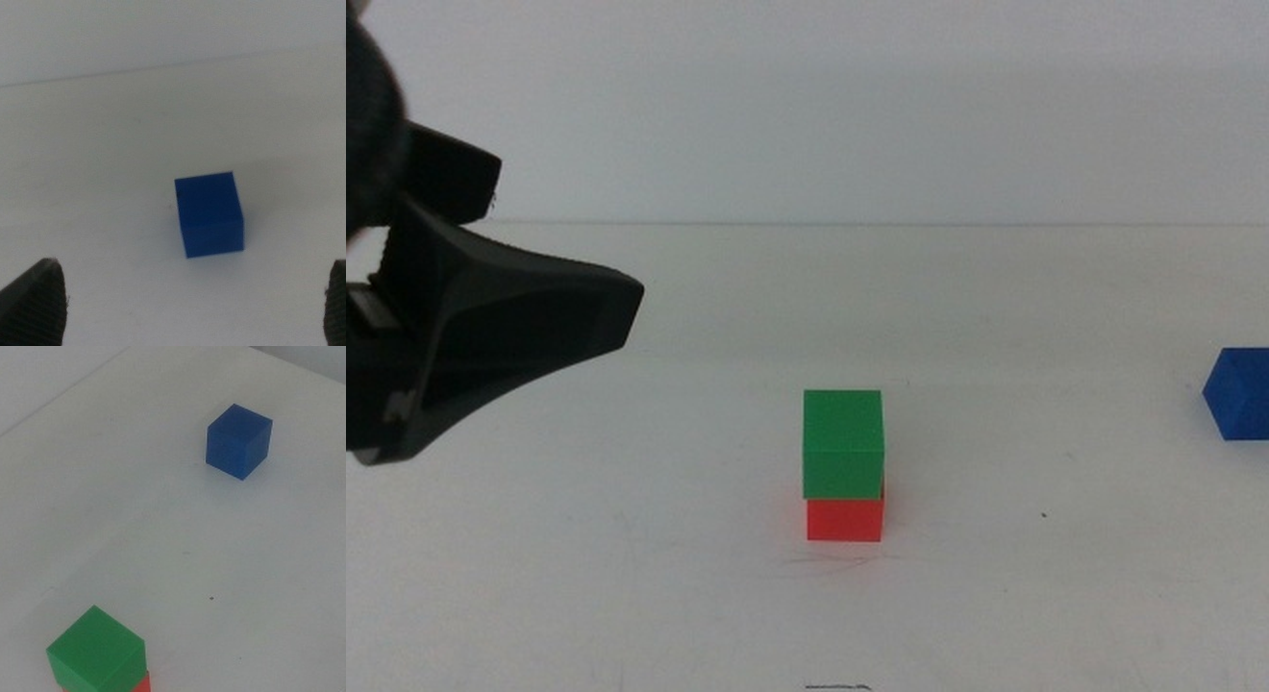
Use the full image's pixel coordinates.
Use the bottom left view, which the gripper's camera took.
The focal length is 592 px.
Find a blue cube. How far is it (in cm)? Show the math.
Position in the image: (239, 441)
Edge pixels: (224, 471), (251, 410)
Size in the image = sqrt((251 - 224)^2 + (471 - 410)^2) = 67 px
Actual size ≈ 7.2 cm
Depth = focal length * actual size / size in the image = 592 * 7.2 / 67 = 63.6 cm
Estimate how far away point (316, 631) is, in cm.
54.1
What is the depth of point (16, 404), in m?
0.69
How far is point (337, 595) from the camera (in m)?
0.56
